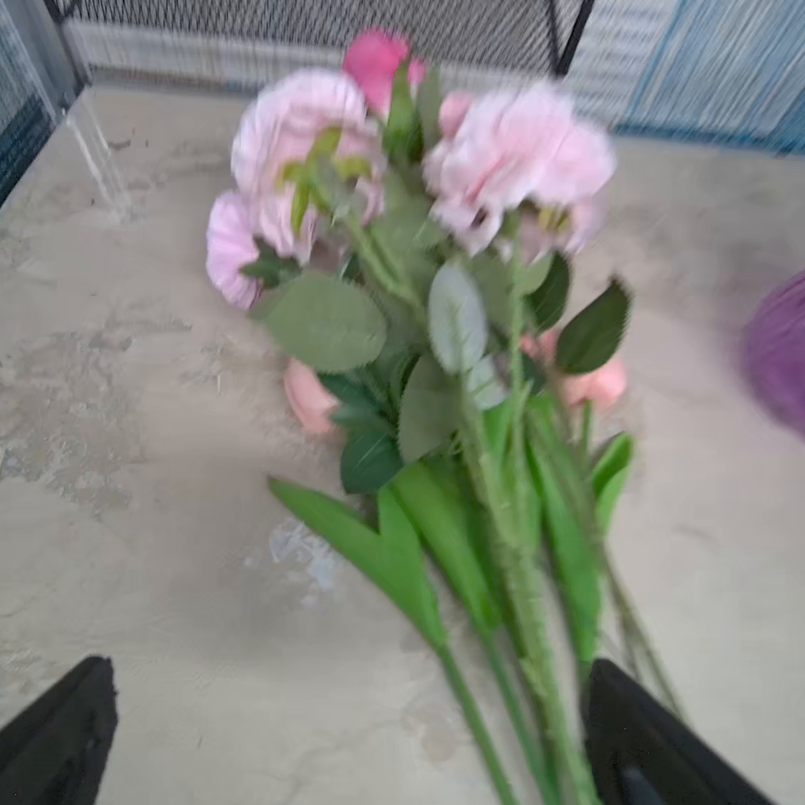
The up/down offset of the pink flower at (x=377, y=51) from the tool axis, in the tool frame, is 5 inches up.
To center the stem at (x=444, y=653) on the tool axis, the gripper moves 2 inches right and 4 inches down.
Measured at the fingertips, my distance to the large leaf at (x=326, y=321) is 6 inches.
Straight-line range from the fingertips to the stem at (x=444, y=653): 5 inches.
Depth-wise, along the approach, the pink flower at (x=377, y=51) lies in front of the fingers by 8 inches.
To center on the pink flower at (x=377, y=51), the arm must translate right.
